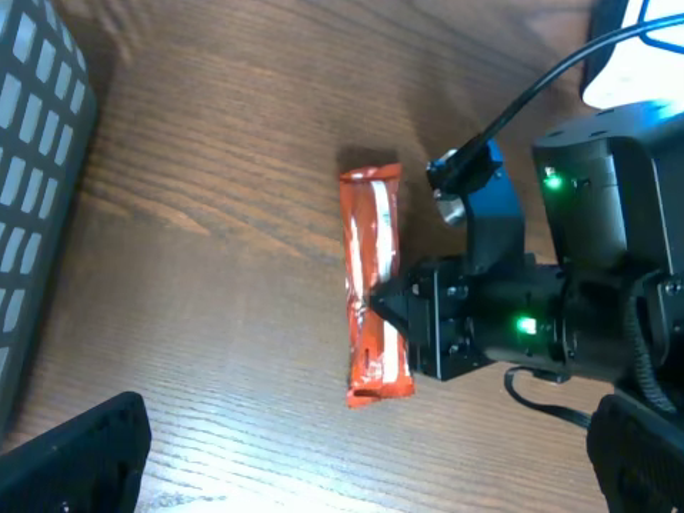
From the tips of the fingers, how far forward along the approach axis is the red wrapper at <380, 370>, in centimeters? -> 19.5 centimeters
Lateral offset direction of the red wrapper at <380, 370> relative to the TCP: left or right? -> right
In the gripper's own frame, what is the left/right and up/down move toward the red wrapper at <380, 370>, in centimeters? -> 1.0 centimeters to the right; 15.0 centimeters down
